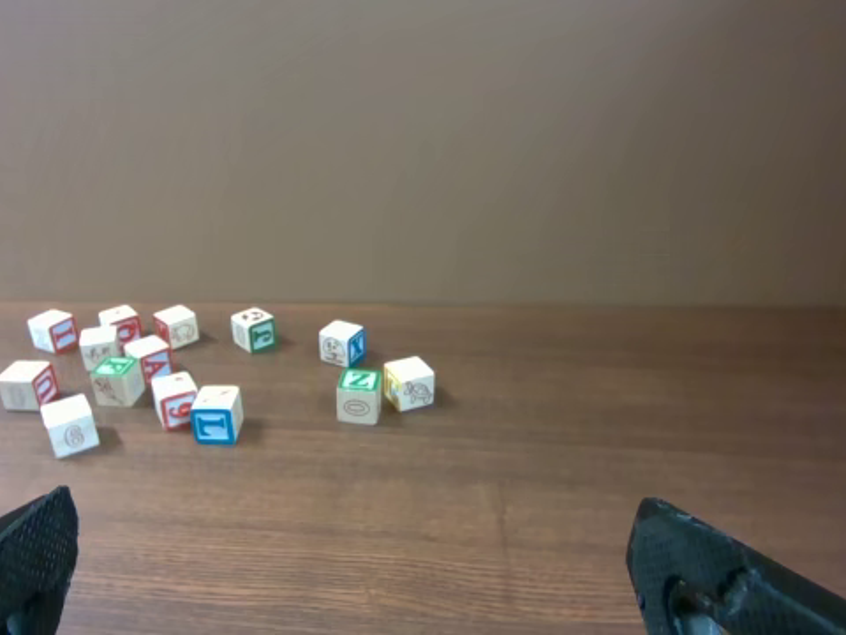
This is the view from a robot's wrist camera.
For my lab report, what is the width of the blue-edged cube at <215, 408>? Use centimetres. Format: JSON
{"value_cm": 3.6}
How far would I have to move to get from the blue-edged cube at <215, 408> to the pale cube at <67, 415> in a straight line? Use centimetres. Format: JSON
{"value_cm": 10.4}
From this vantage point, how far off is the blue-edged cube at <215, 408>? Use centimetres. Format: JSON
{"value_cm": 40.9}
